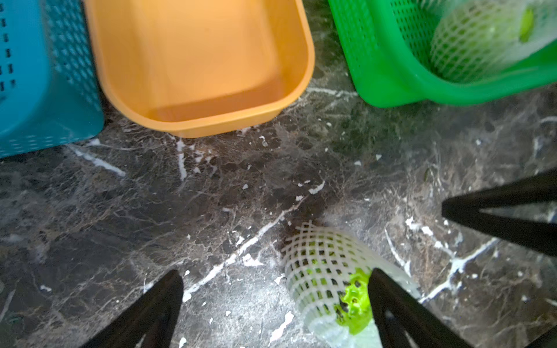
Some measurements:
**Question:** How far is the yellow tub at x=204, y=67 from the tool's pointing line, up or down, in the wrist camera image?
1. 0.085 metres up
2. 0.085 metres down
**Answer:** 1. 0.085 metres up

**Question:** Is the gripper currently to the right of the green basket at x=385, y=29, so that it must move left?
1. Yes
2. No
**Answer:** 2. No

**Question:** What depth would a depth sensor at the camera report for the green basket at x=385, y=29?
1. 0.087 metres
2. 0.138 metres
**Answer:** 2. 0.138 metres

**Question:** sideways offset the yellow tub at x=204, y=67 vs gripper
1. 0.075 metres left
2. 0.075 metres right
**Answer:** 1. 0.075 metres left

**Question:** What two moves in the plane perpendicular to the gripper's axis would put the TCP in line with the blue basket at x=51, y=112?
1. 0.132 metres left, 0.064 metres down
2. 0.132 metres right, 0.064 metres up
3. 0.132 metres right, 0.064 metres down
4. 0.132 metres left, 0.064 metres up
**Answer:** 4. 0.132 metres left, 0.064 metres up

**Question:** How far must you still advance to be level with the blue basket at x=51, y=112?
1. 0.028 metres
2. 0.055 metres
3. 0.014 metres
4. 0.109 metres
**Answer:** 2. 0.055 metres

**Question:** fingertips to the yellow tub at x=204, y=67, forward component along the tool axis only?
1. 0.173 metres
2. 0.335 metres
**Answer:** 1. 0.173 metres

